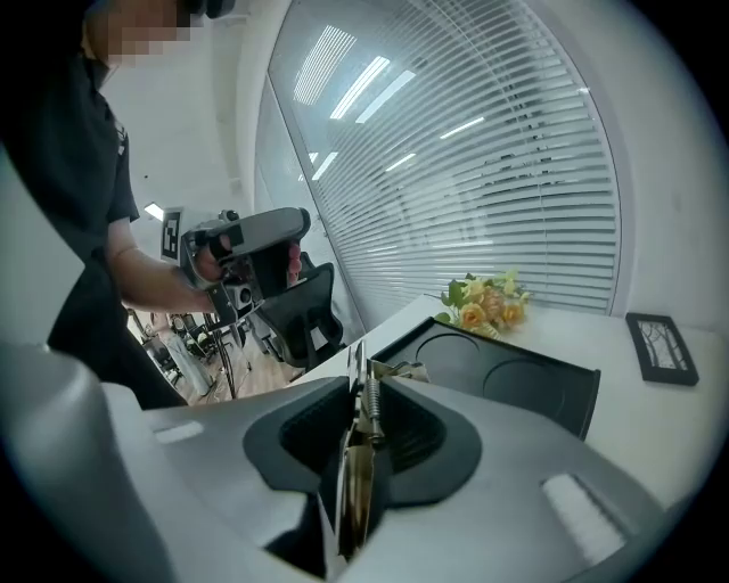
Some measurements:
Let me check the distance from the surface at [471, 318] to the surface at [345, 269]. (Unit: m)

0.857 m

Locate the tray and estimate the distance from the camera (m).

[500, 376], 0.161 m

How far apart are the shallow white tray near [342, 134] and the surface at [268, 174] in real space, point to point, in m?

I can't see the shallow white tray here.

